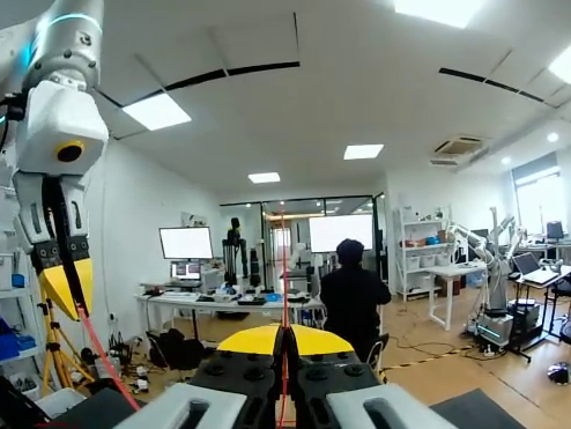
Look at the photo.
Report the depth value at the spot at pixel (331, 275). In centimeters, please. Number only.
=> 164.0
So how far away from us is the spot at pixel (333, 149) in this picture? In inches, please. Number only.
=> 142.9
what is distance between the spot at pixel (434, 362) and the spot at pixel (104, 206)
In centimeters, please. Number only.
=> 392.7
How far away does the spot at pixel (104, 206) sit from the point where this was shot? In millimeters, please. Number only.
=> 2331
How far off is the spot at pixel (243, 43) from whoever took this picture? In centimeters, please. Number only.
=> 141.7
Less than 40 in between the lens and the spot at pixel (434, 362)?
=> No.
